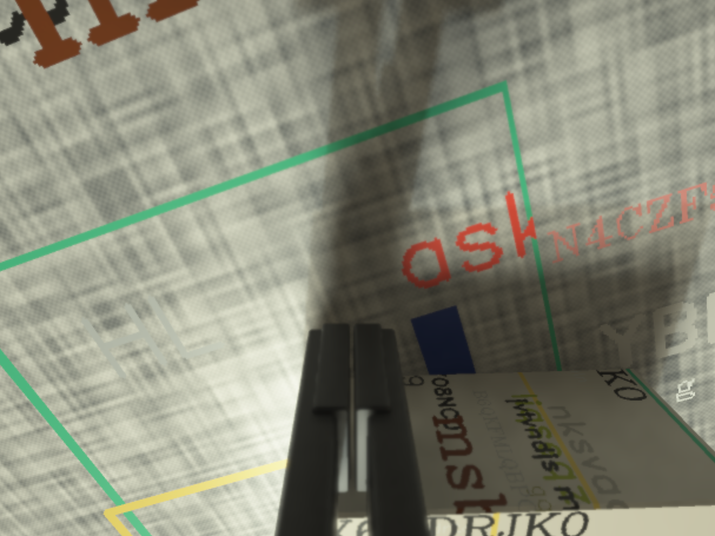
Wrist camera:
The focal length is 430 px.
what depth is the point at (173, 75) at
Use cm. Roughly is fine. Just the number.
10

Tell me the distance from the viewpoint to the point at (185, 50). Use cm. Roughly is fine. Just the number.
10

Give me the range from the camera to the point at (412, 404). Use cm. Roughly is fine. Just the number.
12

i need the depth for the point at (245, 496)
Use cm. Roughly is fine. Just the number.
15

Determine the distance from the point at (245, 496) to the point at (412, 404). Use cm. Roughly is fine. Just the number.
8

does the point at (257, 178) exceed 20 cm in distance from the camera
no

